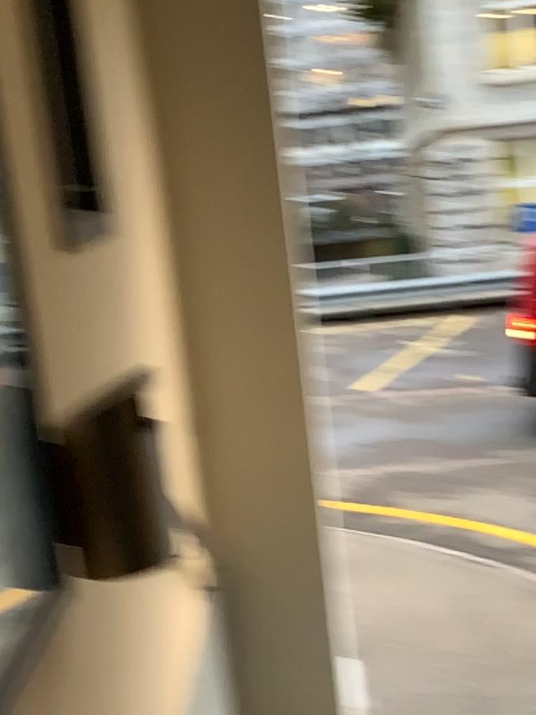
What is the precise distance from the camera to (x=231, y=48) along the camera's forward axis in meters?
4.37

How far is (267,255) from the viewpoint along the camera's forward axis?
4.47 meters

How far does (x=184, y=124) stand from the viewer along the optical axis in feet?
14.6

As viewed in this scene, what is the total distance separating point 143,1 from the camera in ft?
14.3

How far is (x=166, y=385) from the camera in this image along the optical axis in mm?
4487

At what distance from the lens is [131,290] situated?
4051 mm

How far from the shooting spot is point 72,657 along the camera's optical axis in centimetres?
231

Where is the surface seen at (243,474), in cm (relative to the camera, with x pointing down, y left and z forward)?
(42, 9, 459)

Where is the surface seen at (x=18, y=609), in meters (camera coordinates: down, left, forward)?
(0.33, 0.32, 1.67)

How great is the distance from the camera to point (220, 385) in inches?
180

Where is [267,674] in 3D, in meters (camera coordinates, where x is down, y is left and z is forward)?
(1.18, 0.00, 4.69)

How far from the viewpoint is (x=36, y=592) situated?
6.46 feet
